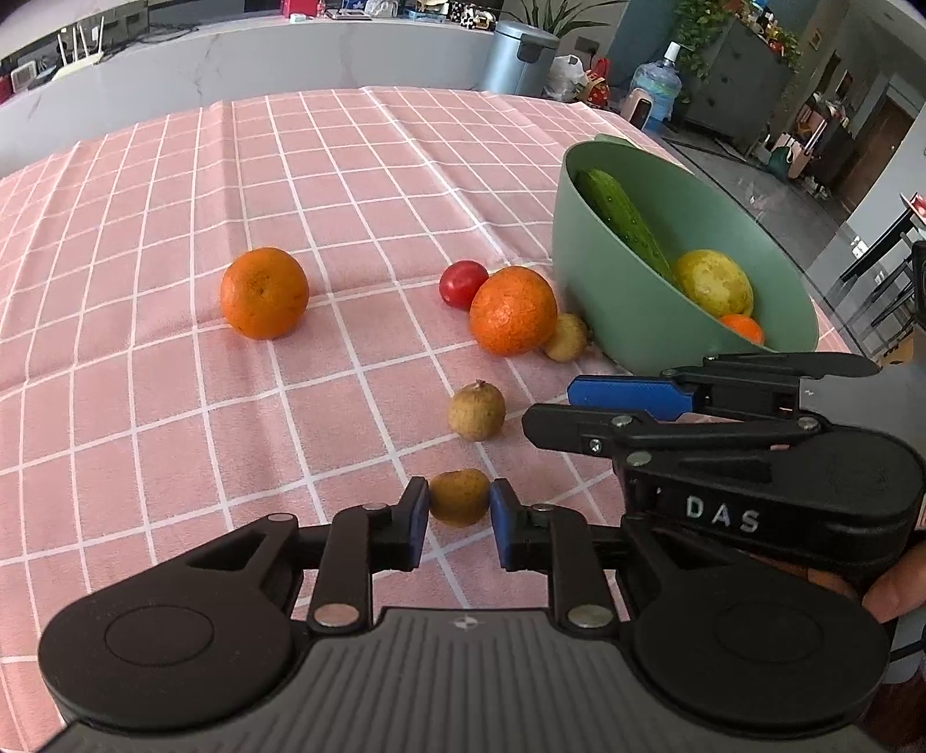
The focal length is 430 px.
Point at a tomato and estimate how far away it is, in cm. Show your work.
Position in the image: (461, 282)
Opposite edges: (448, 304), (474, 261)
Size in pixels = sqrt((474 - 448)^2 + (304 - 261)^2) = 50 px
Physical size ≈ 2.8 cm
Distance = focal length * physical size / size in pixels = 430 * 2.8 / 50 = 24.1 cm
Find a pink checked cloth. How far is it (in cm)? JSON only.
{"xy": [173, 377], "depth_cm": 17.4}
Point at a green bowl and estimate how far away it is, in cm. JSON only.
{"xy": [630, 324], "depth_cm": 20.1}
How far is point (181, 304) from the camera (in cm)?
19.7
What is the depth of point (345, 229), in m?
0.26
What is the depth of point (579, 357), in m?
0.23
